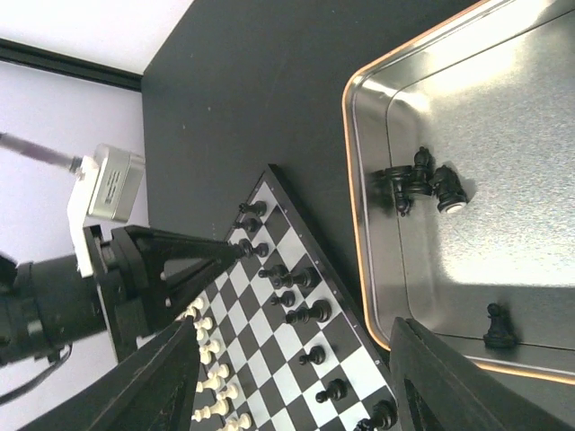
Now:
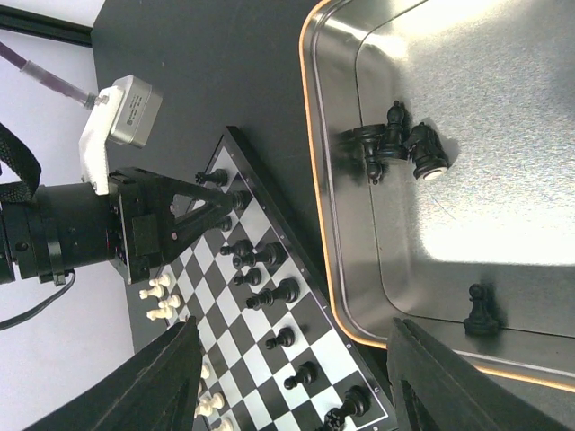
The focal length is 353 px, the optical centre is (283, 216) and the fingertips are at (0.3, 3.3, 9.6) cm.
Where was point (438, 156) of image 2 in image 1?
[458, 192]
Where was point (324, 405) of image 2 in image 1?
[352, 420]
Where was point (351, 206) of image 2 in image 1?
[382, 234]
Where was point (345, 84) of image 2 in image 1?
[378, 133]
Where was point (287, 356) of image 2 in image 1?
[317, 373]
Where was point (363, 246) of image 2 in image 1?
[392, 270]
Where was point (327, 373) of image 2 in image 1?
[356, 390]
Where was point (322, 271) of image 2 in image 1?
[354, 292]
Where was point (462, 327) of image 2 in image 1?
[482, 342]
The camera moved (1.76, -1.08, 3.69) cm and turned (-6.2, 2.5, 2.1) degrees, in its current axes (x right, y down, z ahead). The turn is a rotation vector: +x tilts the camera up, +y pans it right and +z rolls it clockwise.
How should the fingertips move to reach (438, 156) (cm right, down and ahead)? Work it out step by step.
Same point in image 1: (458, 192)
Lens distortion: small
Without the rotation = (458, 192) rotated by (6.2, -2.5, -2.1) degrees = (440, 148)
Parallax in y = 148 - 156 = -8 px, too small to triangulate
Estimated depth ≈ 19.0 cm
Right of the camera = (x - centre x) × depth / focal length = (438 - 283) × 19.0 / 353 = 8.3 cm
Down from the camera = (y - centre y) × depth / focal length = (156 - 216) × 19.0 / 353 = -3.2 cm
From the fingertips = (right, down, depth) - fingertips = (8.3, -3.2, 19.0) - (0.3, 3.3, 9.6) = (8.0, -6.5, 9.4) cm
Is that point where the fingertips would close? no
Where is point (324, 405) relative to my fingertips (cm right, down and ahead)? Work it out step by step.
Same point in image 1: (352, 420)
Lens distortion: small
Without the rotation = (352, 420) rotated by (6.2, -2.5, -2.1) degrees = (339, 368)
Parallax in y = 368 - 405 = -37 px
Pixels from centre = 368 - 216 = 152 px
Depth = (focal length × move down - pixels from centre × move ahead) / parallax = (353 × (-1.08) - 152 × 3.69) / (-37) = (-381.24 - 560.88) / (-37) = -942.12 / (-37) = 25.5 cm
Right of the camera ≈ 3.0 cm
Down from the camera ≈ 13.8 cm
From the fingertips = (right, down, depth) - fingertips = (3.0, 13.8, 25.5) - (0.3, 3.3, 9.6) = (2.7, 10.5, 15.9) cm
Is that point where the fingertips would close? no
